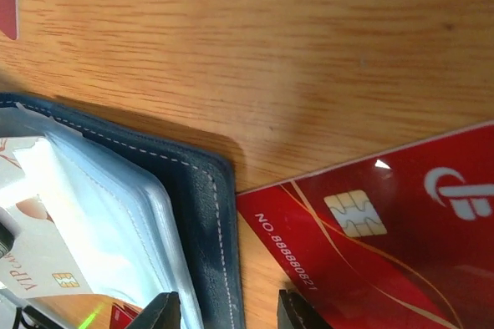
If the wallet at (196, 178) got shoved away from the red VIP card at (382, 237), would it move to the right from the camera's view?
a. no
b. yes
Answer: a
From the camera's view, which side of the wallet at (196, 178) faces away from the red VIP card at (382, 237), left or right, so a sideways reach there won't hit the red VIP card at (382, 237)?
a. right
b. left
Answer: b
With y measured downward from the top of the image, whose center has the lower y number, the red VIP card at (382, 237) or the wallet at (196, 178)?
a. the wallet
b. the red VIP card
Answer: a
